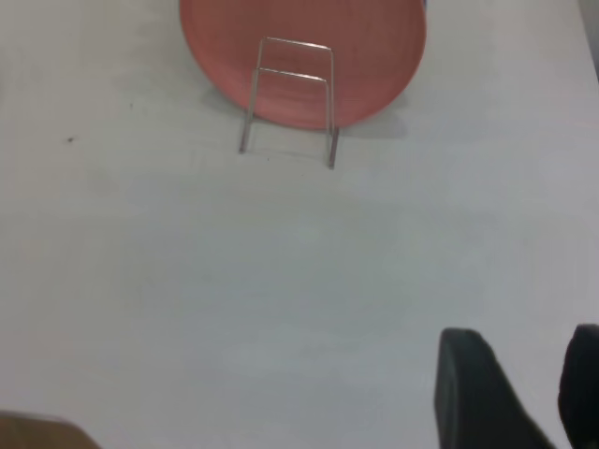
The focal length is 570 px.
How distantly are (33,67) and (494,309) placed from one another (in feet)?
1.614

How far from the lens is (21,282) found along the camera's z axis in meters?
0.456

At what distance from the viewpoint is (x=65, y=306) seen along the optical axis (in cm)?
44.8

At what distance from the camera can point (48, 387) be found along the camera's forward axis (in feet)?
1.364

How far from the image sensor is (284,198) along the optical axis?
1.672 feet

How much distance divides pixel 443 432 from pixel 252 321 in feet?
1.107

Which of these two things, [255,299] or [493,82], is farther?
[493,82]

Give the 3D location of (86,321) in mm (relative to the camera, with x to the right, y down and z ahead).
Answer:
(-160, 71, 442)

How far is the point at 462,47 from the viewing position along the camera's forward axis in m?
0.620

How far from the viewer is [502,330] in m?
0.455

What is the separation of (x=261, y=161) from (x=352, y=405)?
0.767ft

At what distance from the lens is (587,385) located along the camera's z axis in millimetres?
117

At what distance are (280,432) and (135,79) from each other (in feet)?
1.214

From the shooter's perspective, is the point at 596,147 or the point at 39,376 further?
the point at 596,147

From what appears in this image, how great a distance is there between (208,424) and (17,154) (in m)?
0.301

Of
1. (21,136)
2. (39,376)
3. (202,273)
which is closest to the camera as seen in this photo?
(39,376)

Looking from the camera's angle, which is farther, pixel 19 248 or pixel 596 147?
pixel 596 147

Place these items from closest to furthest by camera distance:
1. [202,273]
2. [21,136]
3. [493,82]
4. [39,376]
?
[39,376]
[202,273]
[21,136]
[493,82]

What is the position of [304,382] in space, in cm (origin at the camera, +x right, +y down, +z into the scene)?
(0.8, 11.4, 42.6)

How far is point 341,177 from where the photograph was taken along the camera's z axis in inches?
20.66

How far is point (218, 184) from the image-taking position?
20.23 inches

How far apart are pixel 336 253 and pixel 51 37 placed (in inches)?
14.88

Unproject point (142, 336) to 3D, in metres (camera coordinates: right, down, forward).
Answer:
(-0.116, 0.082, 0.438)
